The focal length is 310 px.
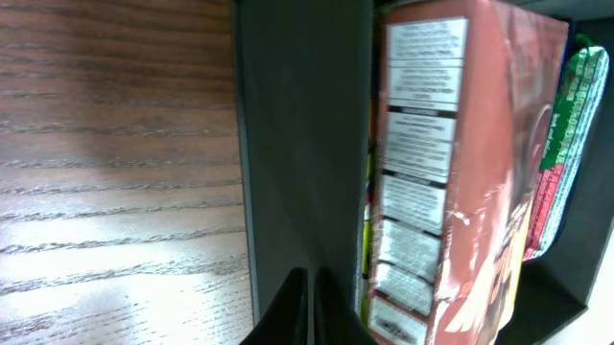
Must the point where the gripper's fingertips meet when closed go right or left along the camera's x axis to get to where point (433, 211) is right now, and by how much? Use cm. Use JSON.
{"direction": "right", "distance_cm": 3.5}

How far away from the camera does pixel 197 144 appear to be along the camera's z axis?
0.435 ft

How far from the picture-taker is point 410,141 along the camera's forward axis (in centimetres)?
8.3

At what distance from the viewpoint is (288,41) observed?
9.0cm

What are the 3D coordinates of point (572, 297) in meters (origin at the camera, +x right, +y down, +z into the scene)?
(0.178, 0.084, 0.209)

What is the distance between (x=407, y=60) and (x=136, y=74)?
0.316ft

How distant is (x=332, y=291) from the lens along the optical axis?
0.075 m

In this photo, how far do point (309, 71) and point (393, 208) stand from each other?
0.046 meters

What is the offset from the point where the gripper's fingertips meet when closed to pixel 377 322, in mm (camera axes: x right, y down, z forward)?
(24, 18, 11)

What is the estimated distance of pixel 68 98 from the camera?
0.350 ft

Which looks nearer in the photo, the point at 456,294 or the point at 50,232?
the point at 456,294

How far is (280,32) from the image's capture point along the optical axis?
93 mm

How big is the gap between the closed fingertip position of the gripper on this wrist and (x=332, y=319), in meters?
0.034

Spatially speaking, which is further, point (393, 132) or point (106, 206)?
point (106, 206)

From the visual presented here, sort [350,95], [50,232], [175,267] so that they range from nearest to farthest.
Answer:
[350,95] → [50,232] → [175,267]

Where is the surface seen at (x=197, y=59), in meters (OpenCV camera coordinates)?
(-0.044, -0.045, 0.123)

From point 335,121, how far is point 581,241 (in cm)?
21.5

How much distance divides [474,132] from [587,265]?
0.197 meters

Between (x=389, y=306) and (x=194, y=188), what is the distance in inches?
3.64

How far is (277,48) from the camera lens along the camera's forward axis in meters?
0.096

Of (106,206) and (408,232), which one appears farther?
(106,206)

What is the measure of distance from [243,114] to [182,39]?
0.036 m

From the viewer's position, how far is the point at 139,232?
131 mm

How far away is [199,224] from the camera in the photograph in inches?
5.62

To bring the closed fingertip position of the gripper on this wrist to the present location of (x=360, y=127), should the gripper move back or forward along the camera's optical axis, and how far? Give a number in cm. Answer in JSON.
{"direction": "back", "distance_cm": 2.4}

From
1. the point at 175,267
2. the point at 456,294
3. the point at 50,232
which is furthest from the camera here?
the point at 175,267

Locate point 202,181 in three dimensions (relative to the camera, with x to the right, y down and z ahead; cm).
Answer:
(-4.7, 0.4, 13.8)
